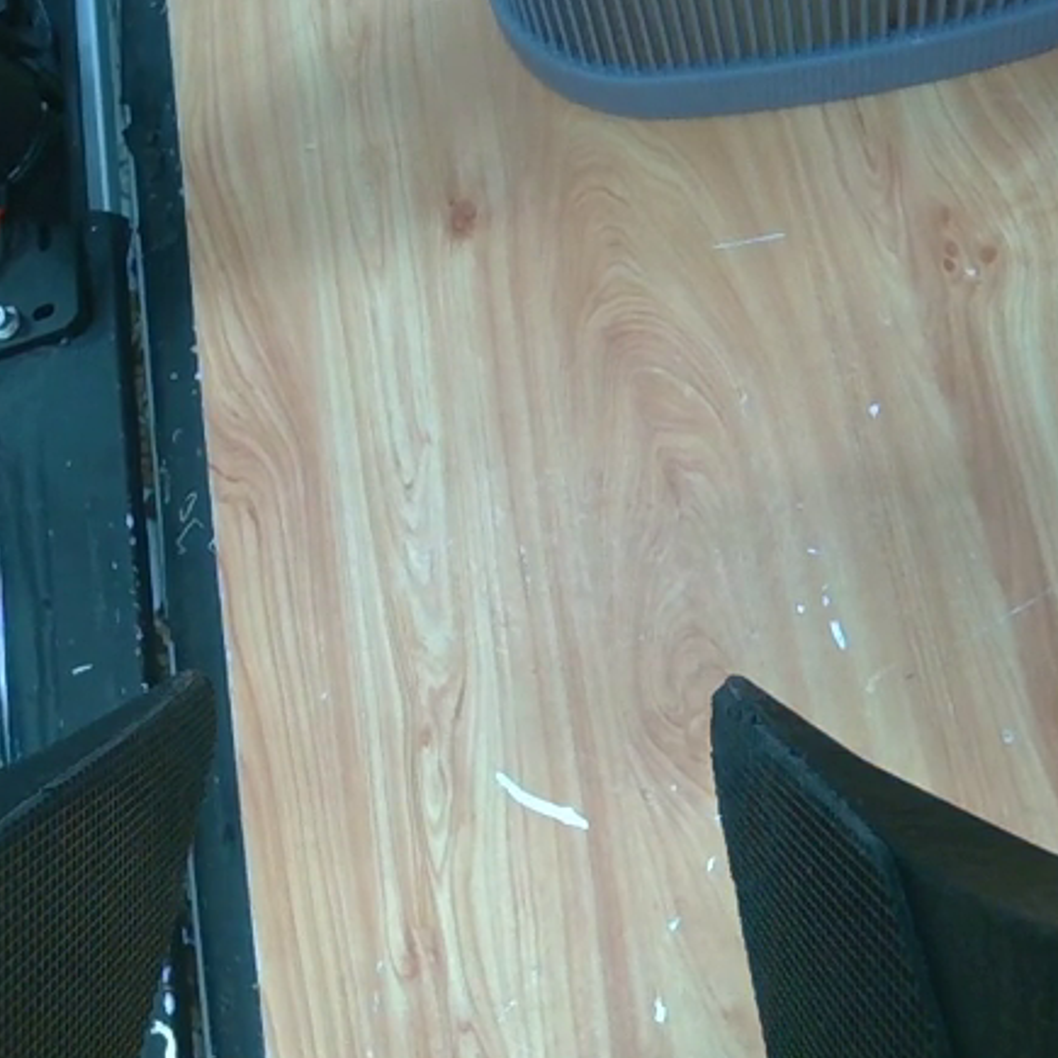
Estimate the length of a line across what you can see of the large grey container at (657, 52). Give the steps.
Actual size ≈ 17.1 cm
Edges: (516, 51), (1047, 51)
Size in pixels = 1047 − 516 = 531 px
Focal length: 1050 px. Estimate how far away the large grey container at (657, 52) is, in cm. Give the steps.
Distance from the camera = focal length × actual size ÷ size in pixels = 1050 × 17.1 ÷ 531 = 33.8 cm
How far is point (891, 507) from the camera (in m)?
0.316
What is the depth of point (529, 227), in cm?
37.2
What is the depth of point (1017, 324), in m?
0.313
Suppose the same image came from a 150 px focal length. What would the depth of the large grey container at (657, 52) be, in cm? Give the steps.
Distance from the camera = focal length × actual size ÷ size in pixels = 150 × 17.1 ÷ 531 = 4.8 cm
